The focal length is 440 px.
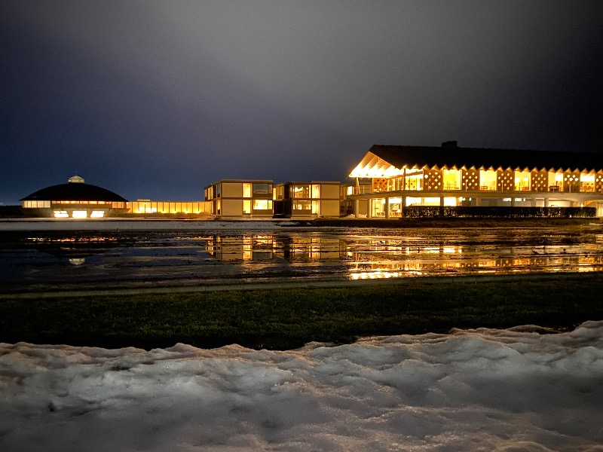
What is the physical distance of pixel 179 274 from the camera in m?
10.2

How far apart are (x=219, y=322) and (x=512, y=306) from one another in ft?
15.2

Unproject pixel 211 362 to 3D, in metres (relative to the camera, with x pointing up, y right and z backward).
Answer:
(-1.35, -0.89, -4.37)

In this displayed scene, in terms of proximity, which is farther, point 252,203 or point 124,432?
point 252,203

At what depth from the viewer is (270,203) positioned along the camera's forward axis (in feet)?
214

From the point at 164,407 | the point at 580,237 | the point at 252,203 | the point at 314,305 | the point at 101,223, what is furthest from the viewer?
the point at 252,203

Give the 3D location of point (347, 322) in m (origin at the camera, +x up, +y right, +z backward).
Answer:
(-1.34, 0.64, -6.17)

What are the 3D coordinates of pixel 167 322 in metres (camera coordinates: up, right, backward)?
(-1.32, -1.83, -6.08)

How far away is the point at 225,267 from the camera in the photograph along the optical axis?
447 inches

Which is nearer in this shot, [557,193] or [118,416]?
[118,416]

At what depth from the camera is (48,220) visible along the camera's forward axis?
4106cm

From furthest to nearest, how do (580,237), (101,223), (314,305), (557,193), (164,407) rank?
(557,193) → (101,223) → (580,237) → (314,305) → (164,407)

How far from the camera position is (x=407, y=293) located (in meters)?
7.77

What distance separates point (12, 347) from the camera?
16.0ft

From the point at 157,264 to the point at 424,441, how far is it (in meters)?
10.0

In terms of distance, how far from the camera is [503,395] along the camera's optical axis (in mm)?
3865

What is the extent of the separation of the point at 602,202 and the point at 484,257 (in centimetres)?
5075

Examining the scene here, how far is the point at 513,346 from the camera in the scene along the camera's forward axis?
492cm

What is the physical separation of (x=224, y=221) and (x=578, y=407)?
38.3 meters

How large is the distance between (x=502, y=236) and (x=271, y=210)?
44452mm

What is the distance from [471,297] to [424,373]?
3736 millimetres

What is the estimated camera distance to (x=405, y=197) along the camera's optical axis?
4738 centimetres

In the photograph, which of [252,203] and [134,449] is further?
[252,203]
